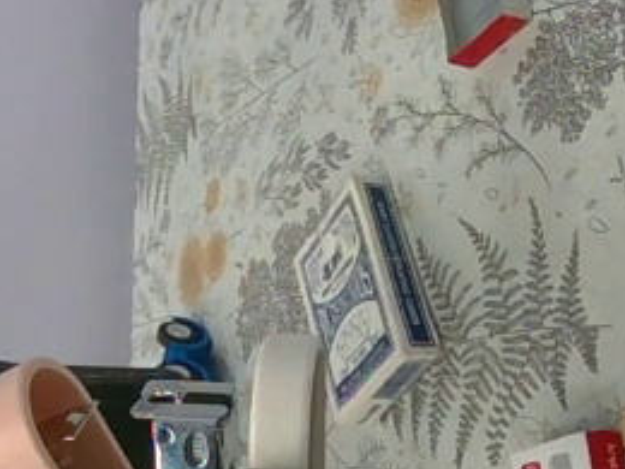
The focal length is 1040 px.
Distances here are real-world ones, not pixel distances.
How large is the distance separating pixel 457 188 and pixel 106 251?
1.510 feet

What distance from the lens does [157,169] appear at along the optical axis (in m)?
0.743

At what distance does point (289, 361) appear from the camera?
0.137m

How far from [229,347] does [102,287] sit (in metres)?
0.240

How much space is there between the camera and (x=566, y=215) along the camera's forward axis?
0.366 meters

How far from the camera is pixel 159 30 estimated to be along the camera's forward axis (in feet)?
2.496

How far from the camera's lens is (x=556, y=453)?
335 millimetres

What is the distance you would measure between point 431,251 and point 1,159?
1.520ft

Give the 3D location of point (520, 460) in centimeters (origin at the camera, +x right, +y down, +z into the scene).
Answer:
(7.1, 7.7, 34.8)

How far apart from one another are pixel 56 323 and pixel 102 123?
0.162 meters

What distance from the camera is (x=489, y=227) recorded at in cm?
40.3

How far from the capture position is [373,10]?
1.623ft

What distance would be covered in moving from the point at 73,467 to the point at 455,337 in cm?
28.2

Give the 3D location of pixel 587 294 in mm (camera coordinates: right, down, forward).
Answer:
(92, 21, 352)

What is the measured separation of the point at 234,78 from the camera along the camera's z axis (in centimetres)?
63.0

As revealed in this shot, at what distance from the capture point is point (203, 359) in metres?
0.621

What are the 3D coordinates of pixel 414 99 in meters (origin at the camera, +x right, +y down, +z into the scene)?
(0.043, -0.056, 0.458)
